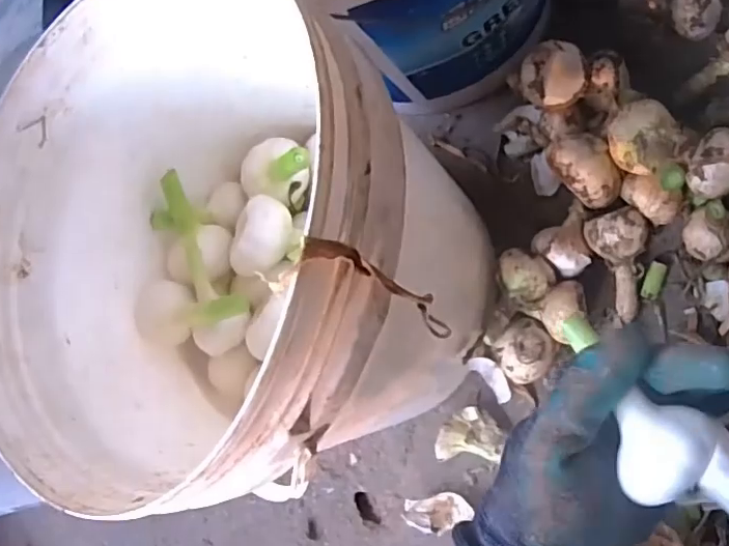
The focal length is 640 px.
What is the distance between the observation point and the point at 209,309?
1.670 ft

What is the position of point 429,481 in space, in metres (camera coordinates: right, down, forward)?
(0.056, 0.194, 0.579)

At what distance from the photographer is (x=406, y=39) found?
1.580ft

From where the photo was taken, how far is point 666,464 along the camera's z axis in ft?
0.791

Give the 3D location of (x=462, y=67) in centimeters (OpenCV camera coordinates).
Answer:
(7.7, -18.5, 55.4)

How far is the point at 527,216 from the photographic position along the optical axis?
0.560 metres

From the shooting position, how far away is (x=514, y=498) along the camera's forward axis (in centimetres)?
26.2

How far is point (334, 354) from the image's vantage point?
0.281 m

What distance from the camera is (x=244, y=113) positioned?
0.505m

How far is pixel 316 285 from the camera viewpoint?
0.832ft

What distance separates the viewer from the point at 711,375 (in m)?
0.238
